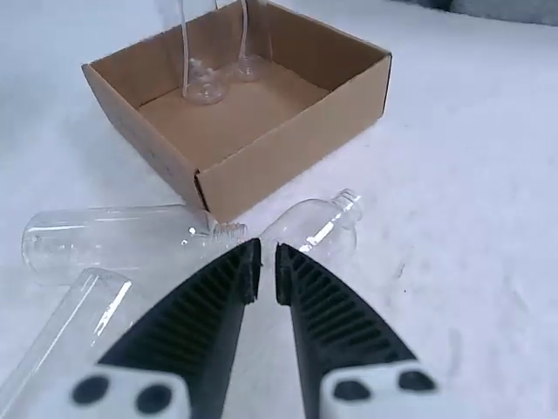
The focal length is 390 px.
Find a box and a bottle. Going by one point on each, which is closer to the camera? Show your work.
Box: at (323, 73), depth ~ 31.3 cm
Bottle: at (123, 240), depth ~ 23.4 cm
Depths: 23.4 < 31.3
Answer: bottle
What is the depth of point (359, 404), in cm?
7.2
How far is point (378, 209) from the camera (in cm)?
24.3
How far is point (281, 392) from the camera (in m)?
0.181
